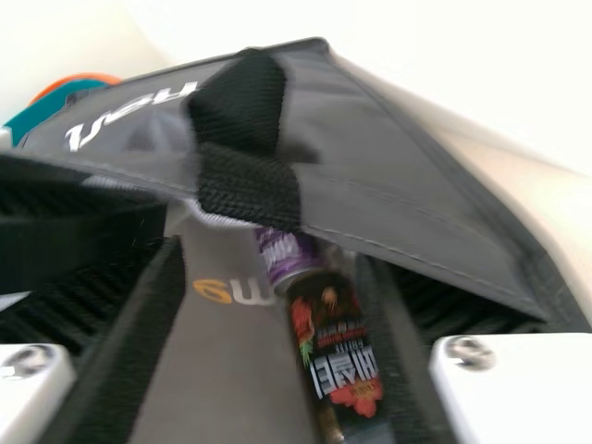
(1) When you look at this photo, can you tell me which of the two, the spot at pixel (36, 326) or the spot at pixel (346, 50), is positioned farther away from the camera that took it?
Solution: The spot at pixel (346, 50)
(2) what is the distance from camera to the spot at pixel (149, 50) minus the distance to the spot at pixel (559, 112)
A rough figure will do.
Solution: Approximately 439 mm
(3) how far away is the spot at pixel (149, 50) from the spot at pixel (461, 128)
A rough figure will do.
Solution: Approximately 639 mm
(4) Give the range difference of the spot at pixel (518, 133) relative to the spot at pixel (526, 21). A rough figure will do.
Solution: Approximately 78 mm
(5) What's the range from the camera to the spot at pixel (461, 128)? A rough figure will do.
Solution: Approximately 370 mm
